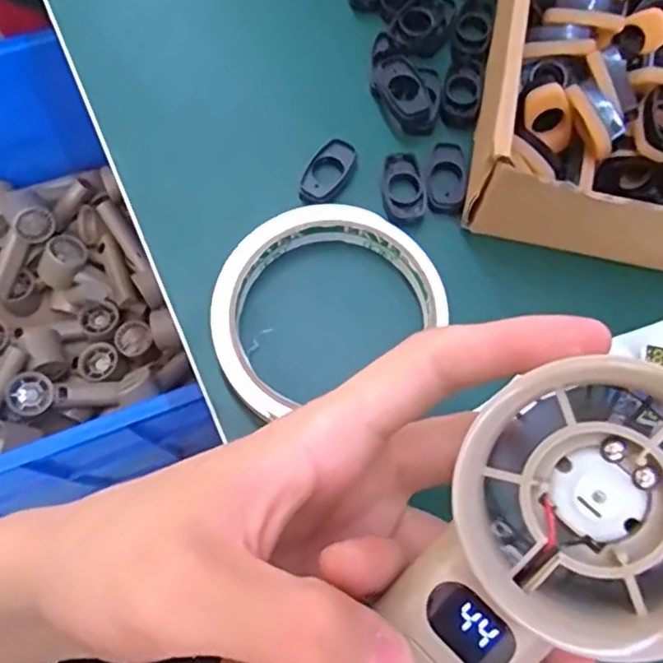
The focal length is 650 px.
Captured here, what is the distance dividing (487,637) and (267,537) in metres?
0.055

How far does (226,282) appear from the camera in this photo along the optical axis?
263 mm

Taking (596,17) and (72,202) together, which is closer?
(596,17)

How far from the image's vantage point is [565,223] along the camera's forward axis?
254 millimetres

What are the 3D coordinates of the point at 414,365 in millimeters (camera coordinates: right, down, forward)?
(22, 9, 171)

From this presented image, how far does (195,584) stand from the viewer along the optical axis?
135 mm

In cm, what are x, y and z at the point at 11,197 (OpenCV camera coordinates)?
(-43.9, -18.4, 89.7)

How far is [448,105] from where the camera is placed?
0.981ft

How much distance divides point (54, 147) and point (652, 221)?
2.825 ft

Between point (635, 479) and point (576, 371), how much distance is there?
0.086 feet

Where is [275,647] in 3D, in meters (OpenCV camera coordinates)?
(-0.011, 0.062, 0.128)

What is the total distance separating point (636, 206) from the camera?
0.765 ft

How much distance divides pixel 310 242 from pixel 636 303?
0.142m

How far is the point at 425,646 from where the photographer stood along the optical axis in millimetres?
149

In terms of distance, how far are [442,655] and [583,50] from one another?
245 millimetres

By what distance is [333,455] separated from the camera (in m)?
0.166

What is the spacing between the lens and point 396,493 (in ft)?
0.612

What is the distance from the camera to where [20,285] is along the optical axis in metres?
0.942

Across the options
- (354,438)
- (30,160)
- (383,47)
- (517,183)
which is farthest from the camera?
(30,160)

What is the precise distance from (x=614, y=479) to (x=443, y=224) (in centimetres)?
17.2

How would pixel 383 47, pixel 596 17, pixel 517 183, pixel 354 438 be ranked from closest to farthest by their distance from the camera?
pixel 354 438, pixel 517 183, pixel 596 17, pixel 383 47

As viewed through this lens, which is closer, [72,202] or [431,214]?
[431,214]

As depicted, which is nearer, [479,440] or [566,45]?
[479,440]
